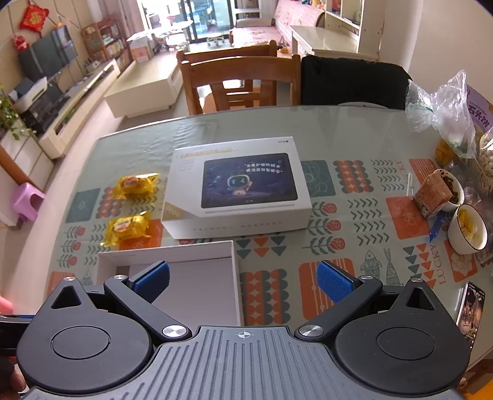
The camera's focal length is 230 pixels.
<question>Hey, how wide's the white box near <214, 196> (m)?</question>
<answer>0.25 meters</answer>
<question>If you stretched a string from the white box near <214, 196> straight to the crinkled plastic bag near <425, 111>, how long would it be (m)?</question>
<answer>0.60 meters</answer>
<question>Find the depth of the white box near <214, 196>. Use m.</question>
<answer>0.38 meters</answer>
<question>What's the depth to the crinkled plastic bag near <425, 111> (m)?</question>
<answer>0.44 meters</answer>
